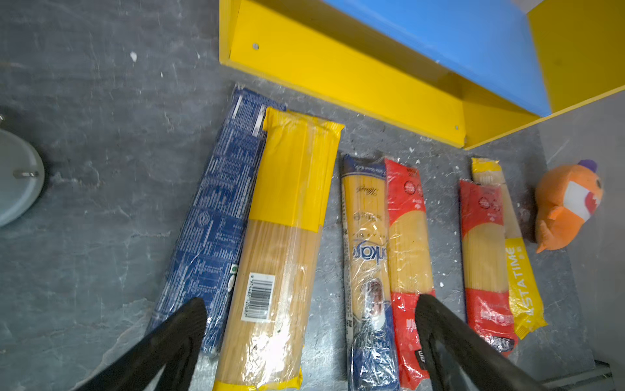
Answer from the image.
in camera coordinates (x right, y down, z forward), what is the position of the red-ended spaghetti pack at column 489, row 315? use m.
(0.291, 0.200, 0.359)
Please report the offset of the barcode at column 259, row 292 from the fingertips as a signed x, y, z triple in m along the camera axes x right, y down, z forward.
(-0.049, 0.043, 0.111)
